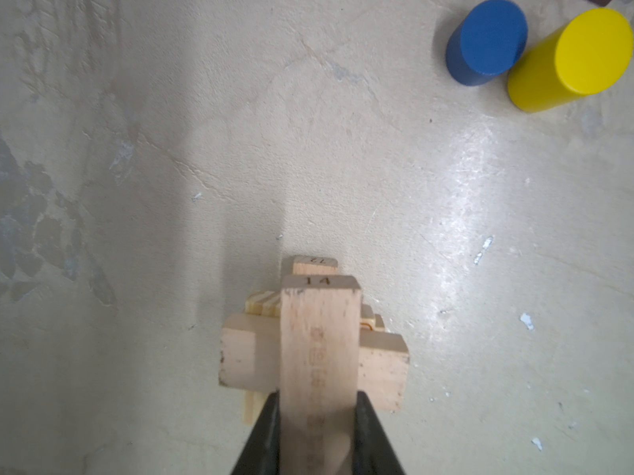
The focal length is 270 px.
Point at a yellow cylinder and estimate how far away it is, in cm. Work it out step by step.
Location: (576, 63)
Edges: (551, 33), (592, 94)
Span in pixels = sqrt((592 - 551)**2 + (94 - 33)**2) = 73 px
Actual span ~ 2.9 cm
Depth = focal length * actual span / span in pixels = 270 * 2.9 / 73 = 10.7 cm
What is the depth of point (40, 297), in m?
0.173
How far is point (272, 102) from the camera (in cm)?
14.5
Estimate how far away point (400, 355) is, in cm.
10.3
